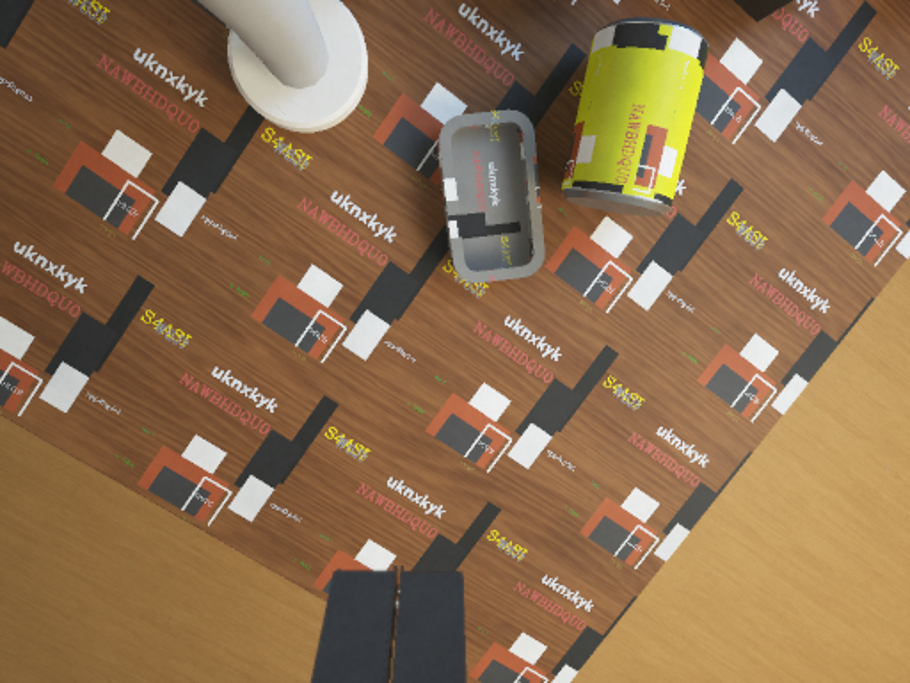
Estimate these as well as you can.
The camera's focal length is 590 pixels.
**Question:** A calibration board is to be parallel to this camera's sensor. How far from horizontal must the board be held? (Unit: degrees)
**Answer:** roughly 11°

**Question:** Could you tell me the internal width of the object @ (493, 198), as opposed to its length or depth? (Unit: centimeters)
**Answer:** roughly 5.0 centimeters

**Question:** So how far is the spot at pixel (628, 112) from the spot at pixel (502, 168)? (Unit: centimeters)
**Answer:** roughly 9.6 centimeters

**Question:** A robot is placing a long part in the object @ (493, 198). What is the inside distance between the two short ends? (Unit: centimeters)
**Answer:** roughly 9.9 centimeters

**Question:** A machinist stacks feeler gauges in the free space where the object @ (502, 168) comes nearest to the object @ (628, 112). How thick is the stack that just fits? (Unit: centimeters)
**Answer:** roughly 1.5 centimeters

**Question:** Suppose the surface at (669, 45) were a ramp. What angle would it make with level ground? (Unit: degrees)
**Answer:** roughly 2°

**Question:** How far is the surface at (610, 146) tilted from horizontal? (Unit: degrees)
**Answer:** roughly 35°

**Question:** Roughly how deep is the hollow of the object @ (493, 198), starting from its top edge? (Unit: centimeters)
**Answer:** roughly 1.3 centimeters

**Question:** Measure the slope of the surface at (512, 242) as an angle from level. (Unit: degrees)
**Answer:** roughly 0°

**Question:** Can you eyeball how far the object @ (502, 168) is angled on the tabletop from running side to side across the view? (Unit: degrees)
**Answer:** roughly 83°

